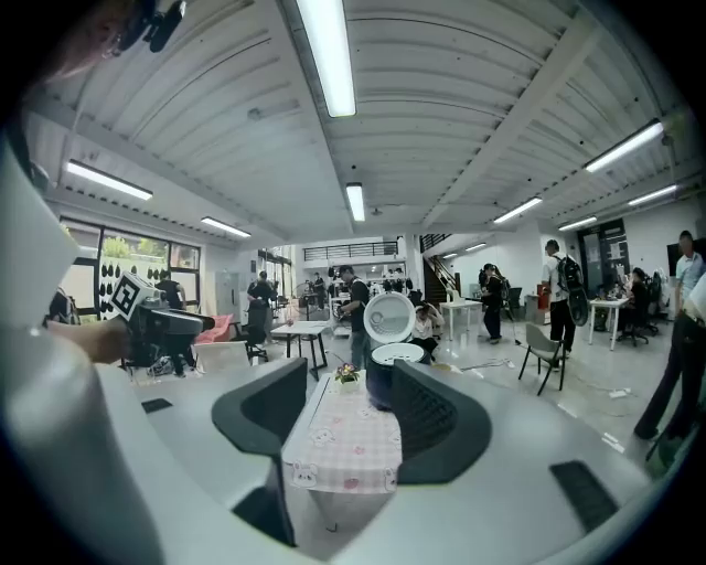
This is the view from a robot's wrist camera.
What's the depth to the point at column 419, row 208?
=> approximately 3.35 m
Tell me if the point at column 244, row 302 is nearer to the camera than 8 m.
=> yes
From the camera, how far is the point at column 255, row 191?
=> approximately 2.36 m
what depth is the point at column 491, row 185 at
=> approximately 2.19 m
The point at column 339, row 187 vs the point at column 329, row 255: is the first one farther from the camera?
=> no
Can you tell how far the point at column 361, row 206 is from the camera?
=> approximately 2.51 m
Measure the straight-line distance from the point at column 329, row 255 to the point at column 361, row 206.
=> approximately 2.02 m
